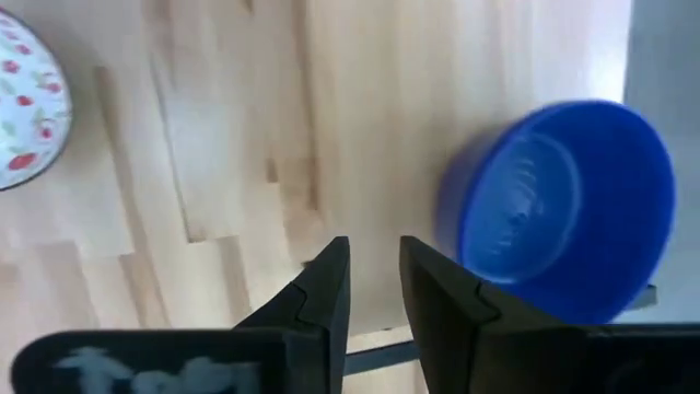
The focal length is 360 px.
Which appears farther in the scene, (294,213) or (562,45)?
(294,213)

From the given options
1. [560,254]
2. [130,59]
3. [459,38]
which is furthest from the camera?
[130,59]

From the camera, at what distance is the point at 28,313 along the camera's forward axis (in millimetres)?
299

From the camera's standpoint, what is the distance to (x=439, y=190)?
0.685 ft

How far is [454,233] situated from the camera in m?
0.190

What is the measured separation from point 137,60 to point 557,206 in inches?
12.91

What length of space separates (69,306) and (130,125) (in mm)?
168

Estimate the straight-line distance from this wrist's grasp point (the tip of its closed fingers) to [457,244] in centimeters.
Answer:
7.2

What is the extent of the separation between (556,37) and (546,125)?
0.058 m

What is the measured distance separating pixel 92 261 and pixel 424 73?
310mm

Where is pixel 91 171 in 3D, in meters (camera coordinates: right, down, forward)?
(-0.212, -0.022, 0.290)

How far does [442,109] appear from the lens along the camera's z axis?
19.9cm

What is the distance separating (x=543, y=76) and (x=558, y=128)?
1.49 inches

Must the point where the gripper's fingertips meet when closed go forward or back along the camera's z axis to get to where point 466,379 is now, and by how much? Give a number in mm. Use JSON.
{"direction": "back", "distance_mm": 47}

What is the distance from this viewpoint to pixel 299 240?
1.132ft

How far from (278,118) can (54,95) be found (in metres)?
0.166

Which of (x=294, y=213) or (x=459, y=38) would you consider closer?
(x=459, y=38)

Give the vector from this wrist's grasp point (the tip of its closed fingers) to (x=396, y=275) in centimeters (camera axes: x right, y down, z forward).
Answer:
(1.8, 2.8, 10.4)

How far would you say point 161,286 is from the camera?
322 millimetres

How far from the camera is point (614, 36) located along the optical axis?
215mm

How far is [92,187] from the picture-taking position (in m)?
0.293

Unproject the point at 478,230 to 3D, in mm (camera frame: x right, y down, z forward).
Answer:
(78, 20, 214)

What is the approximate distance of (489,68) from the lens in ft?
0.658

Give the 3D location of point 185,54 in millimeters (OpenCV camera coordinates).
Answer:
(-135, -118, 291)

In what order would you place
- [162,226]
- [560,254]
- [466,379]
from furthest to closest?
[162,226], [560,254], [466,379]

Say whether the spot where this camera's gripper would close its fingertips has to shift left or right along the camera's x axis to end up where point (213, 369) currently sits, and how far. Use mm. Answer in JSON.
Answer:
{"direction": "left", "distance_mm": 24}

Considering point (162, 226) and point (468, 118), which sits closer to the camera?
point (468, 118)
